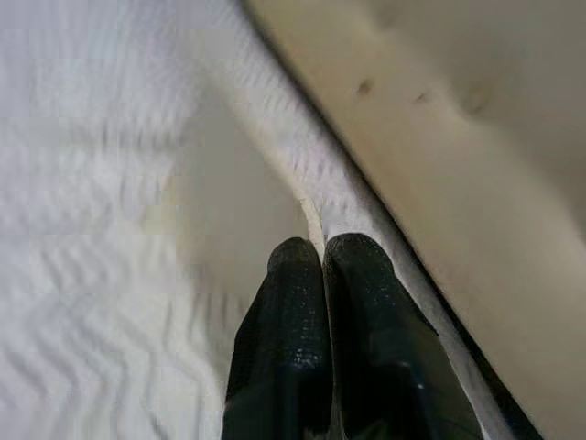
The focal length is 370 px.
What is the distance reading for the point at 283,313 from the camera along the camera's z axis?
6.3cm

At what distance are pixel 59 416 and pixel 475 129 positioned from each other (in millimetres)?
387

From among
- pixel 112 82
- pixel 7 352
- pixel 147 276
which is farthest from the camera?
pixel 112 82

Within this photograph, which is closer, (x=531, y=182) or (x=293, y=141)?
(x=531, y=182)

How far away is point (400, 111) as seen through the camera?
1.380 ft

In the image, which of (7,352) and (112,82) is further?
(112,82)

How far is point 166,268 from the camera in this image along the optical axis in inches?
10.80

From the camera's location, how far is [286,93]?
506mm

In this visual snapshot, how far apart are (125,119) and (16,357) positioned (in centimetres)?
23.5

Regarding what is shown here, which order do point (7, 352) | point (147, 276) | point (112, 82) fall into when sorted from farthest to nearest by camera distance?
point (112, 82)
point (147, 276)
point (7, 352)

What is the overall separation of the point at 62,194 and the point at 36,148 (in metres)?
0.056

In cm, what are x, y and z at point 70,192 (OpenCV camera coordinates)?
(-17.8, -2.3, 28.7)

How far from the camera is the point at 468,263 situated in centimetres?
35.0

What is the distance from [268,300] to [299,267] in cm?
1.1

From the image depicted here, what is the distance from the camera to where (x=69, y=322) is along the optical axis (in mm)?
228

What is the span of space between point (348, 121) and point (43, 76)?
0.349 metres

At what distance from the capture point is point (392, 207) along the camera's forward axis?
1.443 feet

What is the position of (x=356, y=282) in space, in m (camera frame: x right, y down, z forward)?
(0.011, 0.012, 0.070)

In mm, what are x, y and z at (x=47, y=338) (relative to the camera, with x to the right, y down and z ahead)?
(-148, 70, 218)

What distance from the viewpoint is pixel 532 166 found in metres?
0.303

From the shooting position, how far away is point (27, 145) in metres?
0.301

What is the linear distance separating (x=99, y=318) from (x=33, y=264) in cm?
5.8

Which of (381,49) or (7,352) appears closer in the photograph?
(7,352)
